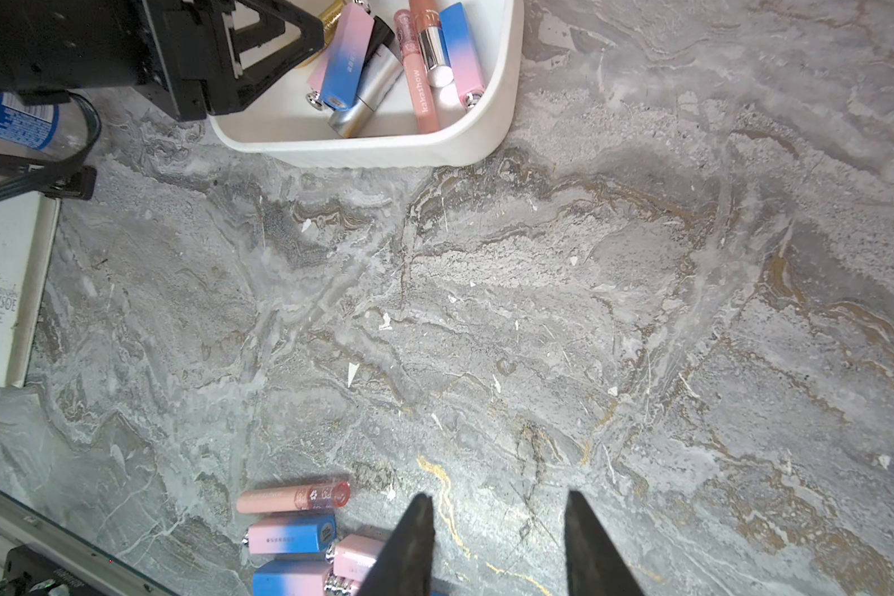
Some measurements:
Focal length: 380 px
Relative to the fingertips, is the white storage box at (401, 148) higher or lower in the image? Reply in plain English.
In the image, the white storage box at (401, 148) appears higher than the fingertips.
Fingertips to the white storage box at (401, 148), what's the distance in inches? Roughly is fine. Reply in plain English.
approx 9 inches
